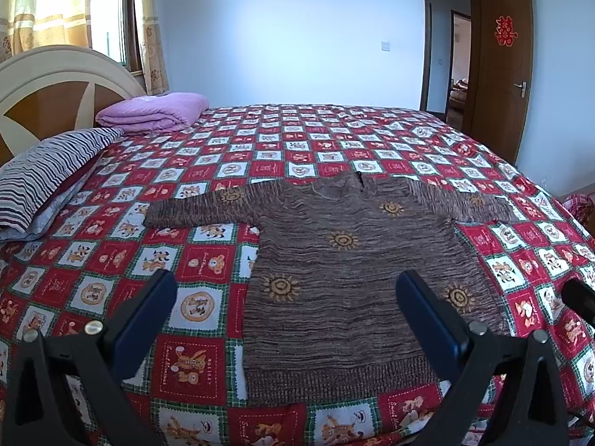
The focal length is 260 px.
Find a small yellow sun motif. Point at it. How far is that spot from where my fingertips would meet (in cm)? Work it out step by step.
Where the fingertips would meet: pixel (283, 265), depth: about 13.1 cm
Small yellow sun motif: pixel (281, 288), depth: about 36.6 cm
Forward = object depth - fingertip depth = 36.6 - 13.1 = 23.5 cm
Right of the fingertips: about -0.3 cm
Down from the fingertips: about 9.8 cm
Distance = sqrt(forward^2 + right^2 + down^2) = sqrt(23.5^2 + (-0.3)^2 + 9.8^2) = 25.5 cm
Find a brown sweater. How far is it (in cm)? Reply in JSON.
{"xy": [328, 334], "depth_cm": 29.7}
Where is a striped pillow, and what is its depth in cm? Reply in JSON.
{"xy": [68, 150], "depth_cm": 58.1}
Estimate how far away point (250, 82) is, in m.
2.233
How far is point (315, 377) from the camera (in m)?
0.251
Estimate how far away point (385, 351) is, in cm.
27.1
